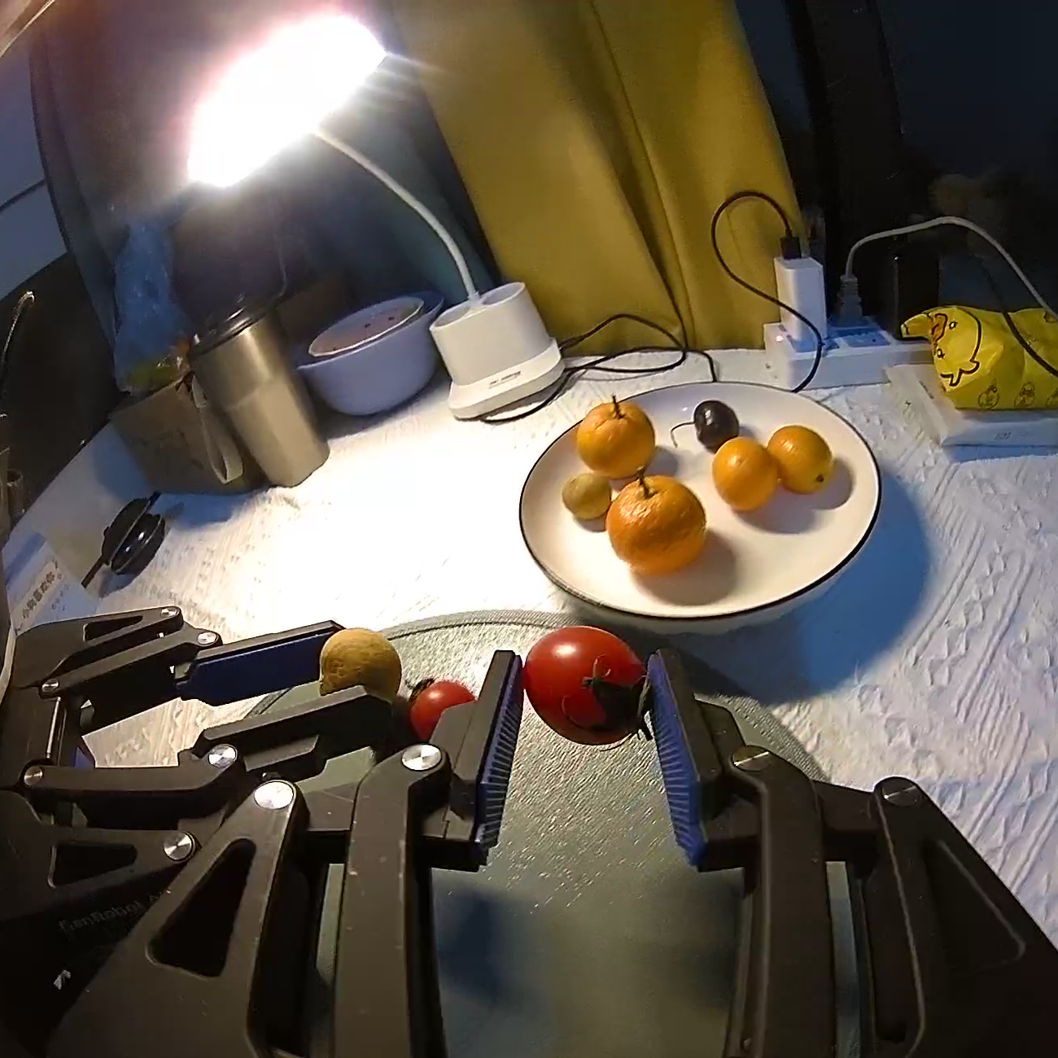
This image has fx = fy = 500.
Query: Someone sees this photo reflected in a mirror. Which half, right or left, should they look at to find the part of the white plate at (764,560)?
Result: left
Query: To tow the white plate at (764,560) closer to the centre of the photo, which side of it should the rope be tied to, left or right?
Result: left
